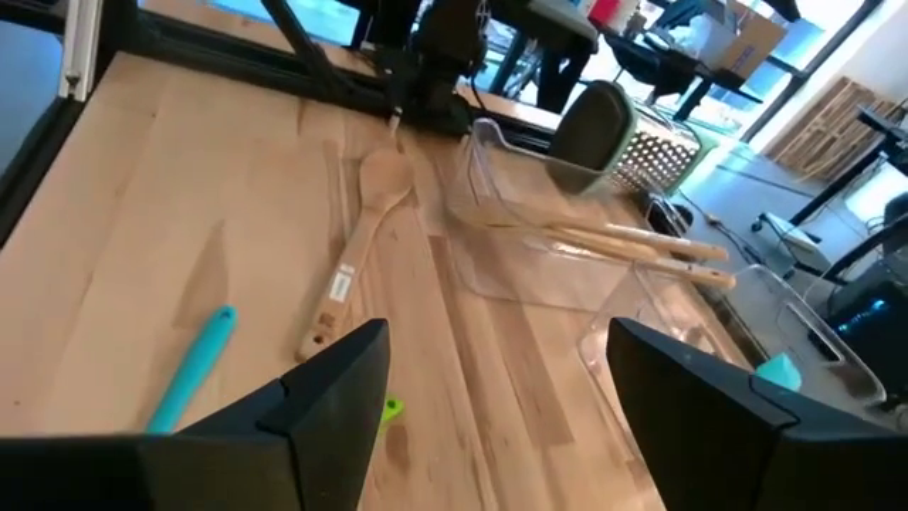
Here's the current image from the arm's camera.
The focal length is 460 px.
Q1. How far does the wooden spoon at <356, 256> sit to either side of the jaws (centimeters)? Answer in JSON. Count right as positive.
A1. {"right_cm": -10.7}

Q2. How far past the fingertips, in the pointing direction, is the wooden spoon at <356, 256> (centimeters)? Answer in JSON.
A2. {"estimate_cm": 29.5}

